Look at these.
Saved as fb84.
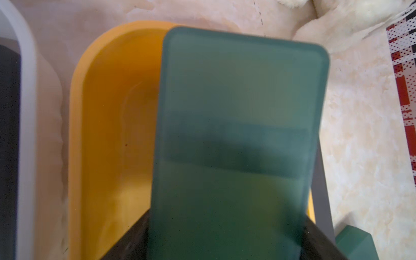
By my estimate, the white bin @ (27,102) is 8.9 cm from the camera.
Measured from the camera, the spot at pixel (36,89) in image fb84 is 9.0 cm away.
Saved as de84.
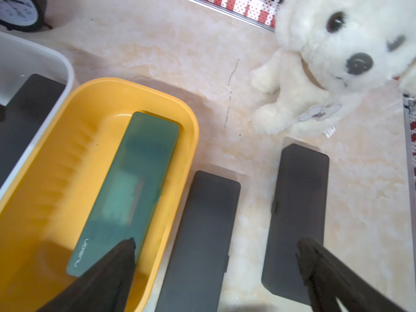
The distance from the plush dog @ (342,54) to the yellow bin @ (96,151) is 31.3 cm.
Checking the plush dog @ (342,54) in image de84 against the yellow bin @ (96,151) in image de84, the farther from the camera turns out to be the yellow bin.
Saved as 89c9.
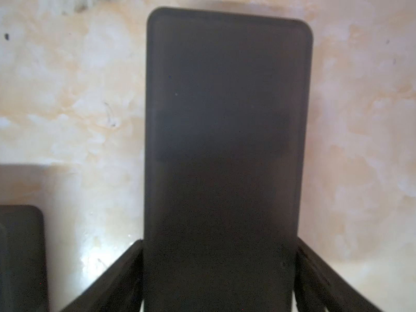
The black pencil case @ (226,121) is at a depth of 7.3 cm.
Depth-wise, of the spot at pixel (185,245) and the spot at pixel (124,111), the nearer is the spot at pixel (185,245).
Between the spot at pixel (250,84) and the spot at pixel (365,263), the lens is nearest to the spot at pixel (250,84).
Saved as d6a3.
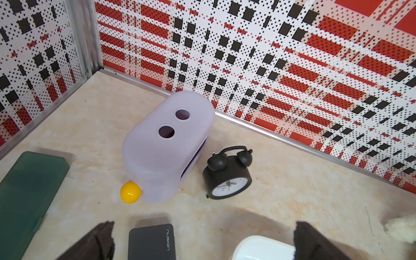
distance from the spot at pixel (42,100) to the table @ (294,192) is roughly 61.4 cm
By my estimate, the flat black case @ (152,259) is 27.8 cm from the camera.
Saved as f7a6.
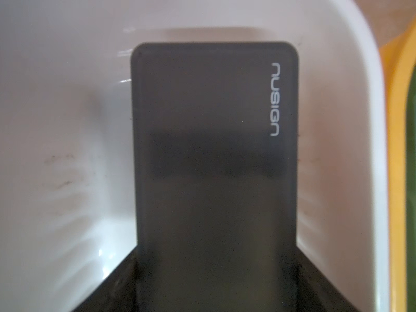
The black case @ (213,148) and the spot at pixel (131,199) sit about 8.6 cm from each other.
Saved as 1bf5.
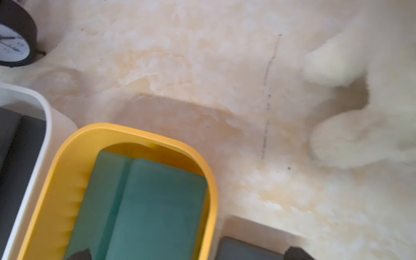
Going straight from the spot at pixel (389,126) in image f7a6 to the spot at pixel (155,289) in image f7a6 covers 11.0 cm.
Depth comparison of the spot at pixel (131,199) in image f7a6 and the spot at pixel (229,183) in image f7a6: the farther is the spot at pixel (131,199) in image f7a6.
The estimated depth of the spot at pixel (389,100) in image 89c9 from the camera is 10.0 cm.
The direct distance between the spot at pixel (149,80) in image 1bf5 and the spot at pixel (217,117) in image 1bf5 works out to 10.5 cm.
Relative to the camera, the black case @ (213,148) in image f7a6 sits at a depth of 7.2 cm.
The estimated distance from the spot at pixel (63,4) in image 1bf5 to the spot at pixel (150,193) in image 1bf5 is 34.7 cm.
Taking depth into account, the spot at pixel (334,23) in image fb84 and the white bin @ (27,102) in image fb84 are 29.8 cm apart.
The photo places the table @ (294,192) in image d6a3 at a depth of 44.7 cm.
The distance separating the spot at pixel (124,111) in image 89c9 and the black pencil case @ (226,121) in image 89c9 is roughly 5.9 cm.
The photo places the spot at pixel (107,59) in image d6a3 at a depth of 52.9 cm.
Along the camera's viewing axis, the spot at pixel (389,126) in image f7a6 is 6.2 cm out.
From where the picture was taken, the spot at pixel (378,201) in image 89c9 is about 10.5 cm away.
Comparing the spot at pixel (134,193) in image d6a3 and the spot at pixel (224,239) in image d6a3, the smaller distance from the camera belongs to the spot at pixel (134,193) in image d6a3.
